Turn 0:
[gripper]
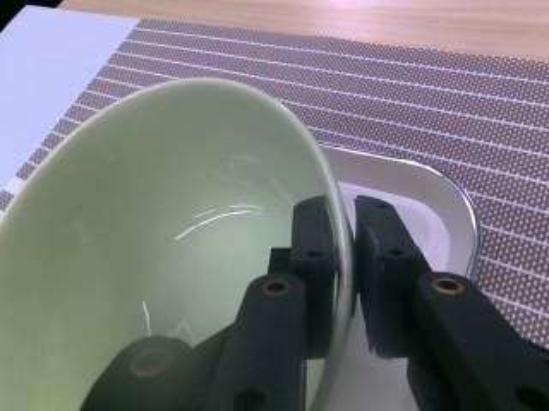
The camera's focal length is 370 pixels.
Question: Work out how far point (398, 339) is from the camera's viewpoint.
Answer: 7.4 centimetres.

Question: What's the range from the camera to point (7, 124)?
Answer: 29.9 centimetres.

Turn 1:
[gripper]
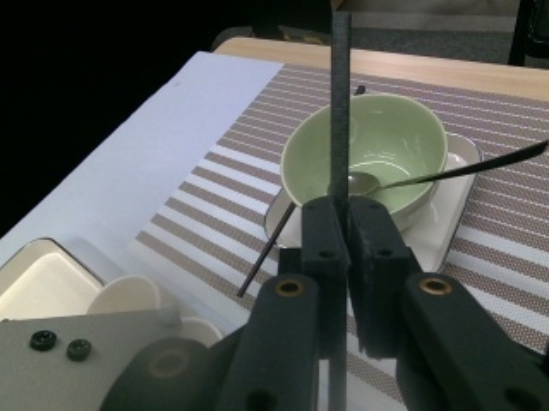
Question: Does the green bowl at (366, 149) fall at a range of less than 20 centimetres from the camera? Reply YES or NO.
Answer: NO.

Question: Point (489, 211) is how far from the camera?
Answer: 27.2 centimetres.

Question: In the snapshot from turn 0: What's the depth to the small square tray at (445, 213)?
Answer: 13.9 centimetres.

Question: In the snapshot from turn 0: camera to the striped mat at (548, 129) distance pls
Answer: 14.6 centimetres.

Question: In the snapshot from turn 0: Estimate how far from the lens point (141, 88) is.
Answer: 26.0 centimetres.

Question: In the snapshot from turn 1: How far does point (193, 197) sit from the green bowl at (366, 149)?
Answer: 18.5 centimetres.

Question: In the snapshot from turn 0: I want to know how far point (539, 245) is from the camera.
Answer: 12.9 centimetres.

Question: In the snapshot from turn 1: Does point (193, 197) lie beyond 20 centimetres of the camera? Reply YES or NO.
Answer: YES.

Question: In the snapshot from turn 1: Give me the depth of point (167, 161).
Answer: 44.2 centimetres.

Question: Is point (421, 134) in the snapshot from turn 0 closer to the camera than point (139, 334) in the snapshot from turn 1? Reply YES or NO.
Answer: NO.

